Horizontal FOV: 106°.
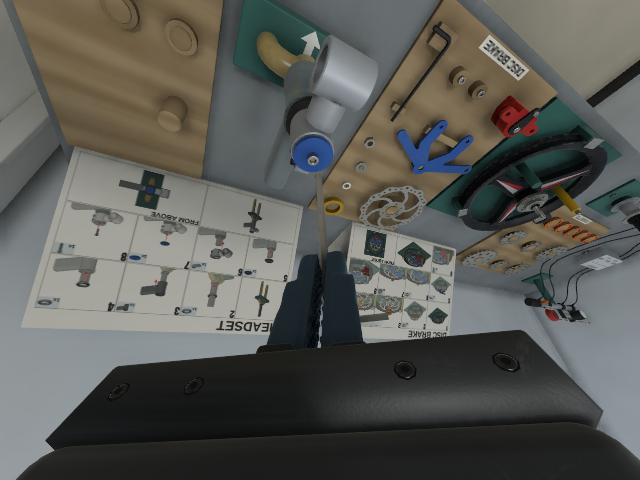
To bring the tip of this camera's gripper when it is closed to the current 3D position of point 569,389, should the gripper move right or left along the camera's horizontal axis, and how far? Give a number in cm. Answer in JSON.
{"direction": "right", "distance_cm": 4.3}

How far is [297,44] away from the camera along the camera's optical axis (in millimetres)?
305

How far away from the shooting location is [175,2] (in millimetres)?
275

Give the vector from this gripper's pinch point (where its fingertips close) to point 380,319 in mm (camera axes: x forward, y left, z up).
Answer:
(-25, -29, -25)

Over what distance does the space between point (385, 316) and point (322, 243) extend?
59 mm

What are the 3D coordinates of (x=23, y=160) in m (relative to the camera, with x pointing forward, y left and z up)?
(0.520, 0.639, 0.171)

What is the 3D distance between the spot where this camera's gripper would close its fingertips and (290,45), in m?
0.307

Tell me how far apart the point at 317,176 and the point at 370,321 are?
118 millimetres

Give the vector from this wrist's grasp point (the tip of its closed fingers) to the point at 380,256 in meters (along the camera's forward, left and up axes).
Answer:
(0.527, -0.167, -0.030)

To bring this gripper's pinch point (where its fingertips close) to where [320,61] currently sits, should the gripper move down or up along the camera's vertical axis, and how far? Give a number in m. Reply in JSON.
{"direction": "up", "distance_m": 0.155}

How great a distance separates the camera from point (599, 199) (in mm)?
648

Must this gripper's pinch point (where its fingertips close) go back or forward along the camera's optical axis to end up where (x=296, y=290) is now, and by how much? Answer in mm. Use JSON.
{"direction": "back", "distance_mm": 39}

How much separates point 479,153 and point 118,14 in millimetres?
594

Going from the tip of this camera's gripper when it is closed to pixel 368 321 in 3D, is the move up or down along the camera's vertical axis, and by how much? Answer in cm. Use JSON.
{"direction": "down", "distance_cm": 2.6}

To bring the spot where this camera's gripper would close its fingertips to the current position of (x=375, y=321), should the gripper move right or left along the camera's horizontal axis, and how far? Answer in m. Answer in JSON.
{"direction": "right", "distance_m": 0.026}

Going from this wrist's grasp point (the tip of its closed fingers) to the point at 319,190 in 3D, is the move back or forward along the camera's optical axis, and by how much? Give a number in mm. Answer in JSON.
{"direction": "forward", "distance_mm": 32}

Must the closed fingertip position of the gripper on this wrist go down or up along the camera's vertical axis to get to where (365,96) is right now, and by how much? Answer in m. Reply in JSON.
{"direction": "up", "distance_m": 0.124}

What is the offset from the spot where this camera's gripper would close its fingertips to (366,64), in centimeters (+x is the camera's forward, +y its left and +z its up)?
(2.0, -3.0, 14.2)

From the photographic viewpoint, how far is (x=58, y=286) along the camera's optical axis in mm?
391

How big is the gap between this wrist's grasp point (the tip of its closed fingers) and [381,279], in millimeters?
559
